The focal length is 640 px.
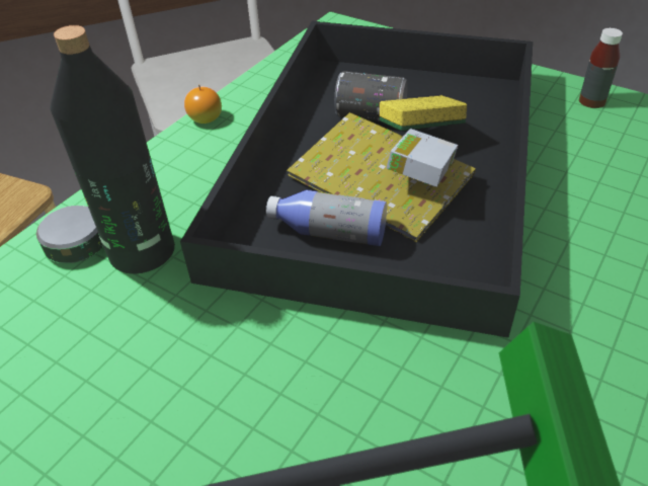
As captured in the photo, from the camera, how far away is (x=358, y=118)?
1011 millimetres

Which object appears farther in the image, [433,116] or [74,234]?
[433,116]

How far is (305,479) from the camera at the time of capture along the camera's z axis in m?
0.271

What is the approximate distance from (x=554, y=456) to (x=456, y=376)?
0.487 meters

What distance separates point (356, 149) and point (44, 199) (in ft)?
3.015

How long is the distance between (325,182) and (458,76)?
0.404 meters

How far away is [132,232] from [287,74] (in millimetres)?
409

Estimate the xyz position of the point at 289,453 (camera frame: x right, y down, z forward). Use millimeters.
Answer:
(-35, 214, 653)

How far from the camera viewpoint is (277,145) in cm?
103.0

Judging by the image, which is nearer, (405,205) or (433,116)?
(405,205)

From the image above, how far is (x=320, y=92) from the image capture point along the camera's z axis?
44.91 inches

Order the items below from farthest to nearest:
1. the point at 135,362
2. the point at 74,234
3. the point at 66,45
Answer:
the point at 74,234, the point at 135,362, the point at 66,45

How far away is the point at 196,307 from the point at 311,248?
0.555 feet

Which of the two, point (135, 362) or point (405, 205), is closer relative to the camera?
point (135, 362)

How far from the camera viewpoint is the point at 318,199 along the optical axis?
0.839 metres

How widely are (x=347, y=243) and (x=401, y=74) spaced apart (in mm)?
457

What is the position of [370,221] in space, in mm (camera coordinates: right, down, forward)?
(59, -28, 818)

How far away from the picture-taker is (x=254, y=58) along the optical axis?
2002mm

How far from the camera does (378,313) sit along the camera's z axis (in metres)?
0.773

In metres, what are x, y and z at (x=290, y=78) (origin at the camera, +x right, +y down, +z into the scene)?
(-0.056, -0.275, 1.072)

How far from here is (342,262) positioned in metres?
0.738

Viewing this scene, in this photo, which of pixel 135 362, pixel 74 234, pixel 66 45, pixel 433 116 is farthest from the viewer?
pixel 433 116

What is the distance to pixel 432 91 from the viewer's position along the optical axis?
1132 mm
